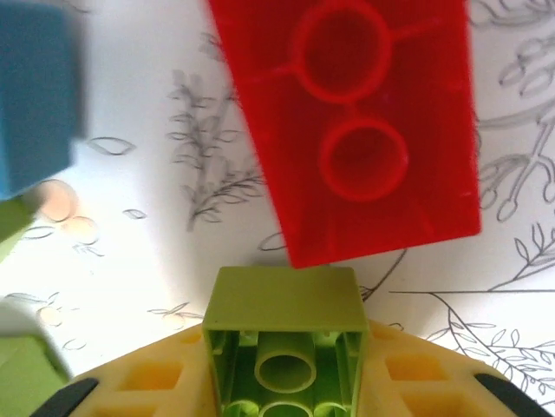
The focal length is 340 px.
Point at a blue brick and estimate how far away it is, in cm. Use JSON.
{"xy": [37, 62], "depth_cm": 5.9}
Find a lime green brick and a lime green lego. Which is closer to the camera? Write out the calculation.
Lime green brick: at (29, 378), depth: about 10.1 cm
Lime green lego: at (288, 340), depth: about 7.6 cm
Compare the depths: 7.6 < 10.1
Closer to the camera: lime green lego
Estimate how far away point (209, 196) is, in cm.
8.1
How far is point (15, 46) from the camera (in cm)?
5.4
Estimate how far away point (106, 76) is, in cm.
7.1
